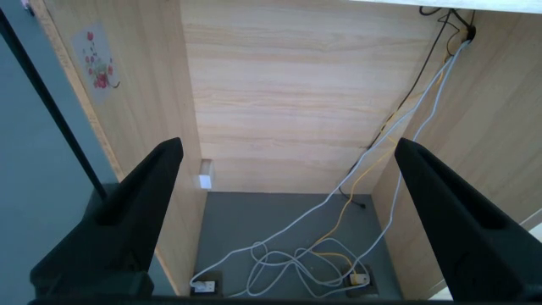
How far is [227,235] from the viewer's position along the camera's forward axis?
1.059m

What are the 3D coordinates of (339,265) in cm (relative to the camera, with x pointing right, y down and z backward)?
(24.3, 35.9, -103.8)

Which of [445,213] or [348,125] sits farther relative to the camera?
[348,125]

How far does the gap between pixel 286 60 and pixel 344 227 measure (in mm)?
673

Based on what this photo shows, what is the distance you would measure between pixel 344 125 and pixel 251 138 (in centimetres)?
31.2

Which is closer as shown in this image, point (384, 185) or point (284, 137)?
point (284, 137)

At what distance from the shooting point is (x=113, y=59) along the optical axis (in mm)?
366

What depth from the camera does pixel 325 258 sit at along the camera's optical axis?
1046 mm

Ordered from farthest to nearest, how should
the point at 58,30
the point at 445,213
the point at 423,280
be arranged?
the point at 423,280 > the point at 58,30 > the point at 445,213

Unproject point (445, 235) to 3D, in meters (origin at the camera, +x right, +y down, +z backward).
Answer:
(0.058, 0.023, -0.096)

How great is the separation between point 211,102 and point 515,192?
0.776 meters

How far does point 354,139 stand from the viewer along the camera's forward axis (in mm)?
1004

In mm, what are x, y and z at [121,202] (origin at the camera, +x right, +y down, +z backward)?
(-47, 12, -91)

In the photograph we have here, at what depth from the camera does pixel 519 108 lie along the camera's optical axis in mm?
603

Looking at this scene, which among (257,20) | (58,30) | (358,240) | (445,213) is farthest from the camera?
(358,240)

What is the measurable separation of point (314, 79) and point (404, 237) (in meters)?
0.620

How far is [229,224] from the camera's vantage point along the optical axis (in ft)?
3.562

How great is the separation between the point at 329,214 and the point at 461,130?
56.2 cm

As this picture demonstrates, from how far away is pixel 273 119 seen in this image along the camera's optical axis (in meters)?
0.925

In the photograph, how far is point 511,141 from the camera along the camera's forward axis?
62.0 centimetres

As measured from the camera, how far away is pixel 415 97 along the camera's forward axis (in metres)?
0.881

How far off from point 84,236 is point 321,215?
1.110 meters
